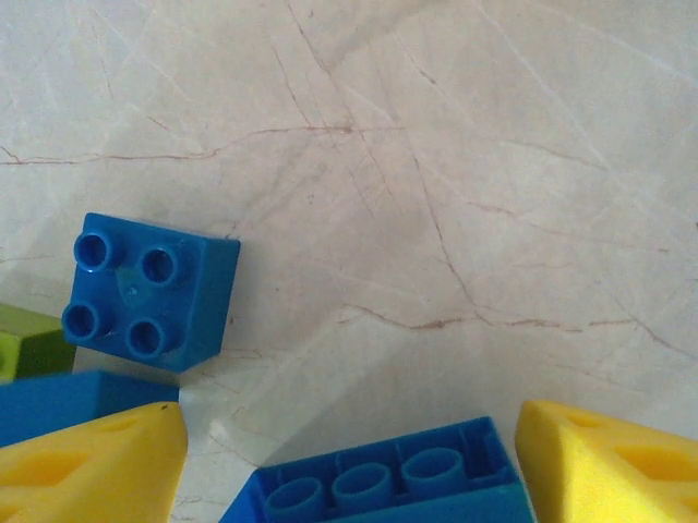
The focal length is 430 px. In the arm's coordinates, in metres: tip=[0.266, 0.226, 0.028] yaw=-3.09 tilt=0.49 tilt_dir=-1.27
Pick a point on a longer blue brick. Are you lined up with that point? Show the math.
Longer blue brick: pixel (382, 484)
Where the gripper would land: (359, 400)
Offset right in the picture ≈ 0.008 m
Offset up in the picture ≈ -0.006 m
Picture right, in the arm's axes = (cos(yaw), sin(yaw)) = (cos(-3.09), sin(-3.09)) = (-0.999, -0.052)
Picture up, in the arm's axes = (-sin(yaw), cos(yaw)) = (0.052, -0.999)
Move = offset right * picture right + offset up * picture up = 0.008 * (-0.999, -0.052) + (-0.006) * (0.052, -0.999) = (-0.008, 0.006) m
Target = tip + move = (0.266, 0.226) + (-0.008, 0.006) = (0.258, 0.232) m
Distance to move = sqrt((-0.008)^2 + 0.006^2) = 0.010 m
Lined up (within 0.02 m)? 0.010 < 0.02, so yes
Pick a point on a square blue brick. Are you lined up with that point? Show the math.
Square blue brick: pixel (152, 292)
Where the gripper would land: (359, 400)
Offset right in the picture ≈ -0.045 m
Offset up in the picture ≈ 0.029 m
Picture right, in the arm's axes = (cos(yaw), sin(yaw)) = (cos(-3.09), sin(-3.09)) = (-0.999, -0.052)
Picture up, in the arm's axes = (-sin(yaw), cos(yaw)) = (0.052, -0.999)
Move = offset right * picture right + offset up * picture up = -0.045 * (-0.999, -0.052) + 0.029 * (0.052, -0.999) = (0.046, -0.027) m
Target = tip + move = (0.266, 0.226) + (0.046, -0.027) = (0.312, 0.199) m
Distance to move = sqrt(0.046^2 + (-0.027)^2) = 0.053 m
Lined up (within 0.02 m)? 0.053 >= 0.02, so no
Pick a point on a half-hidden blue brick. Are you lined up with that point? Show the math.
Half-hidden blue brick: pixel (76, 390)
Where the gripper would land: (359, 400)
Offset right in the picture ≈ -0.059 m
Offset up in the picture ≈ 0.008 m
Picture right, in the arm's axes = (cos(yaw), sin(yaw)) = (cos(-3.09), sin(-3.09)) = (-0.999, -0.052)
Picture up, in the arm's axes = (-sin(yaw), cos(yaw)) = (0.052, -0.999)
Move = offset right * picture right + offset up * picture up = -0.059 * (-0.999, -0.052) + 0.008 * (0.052, -0.999) = (0.059, -0.005) m
Target = tip + move = (0.266, 0.226) + (0.059, -0.005) = (0.325, 0.221) m
Distance to move = sqrt(0.059^2 + (-0.005)^2) = 0.059 m
Lined up (within 0.02 m)? 0.059 >= 0.02, so no
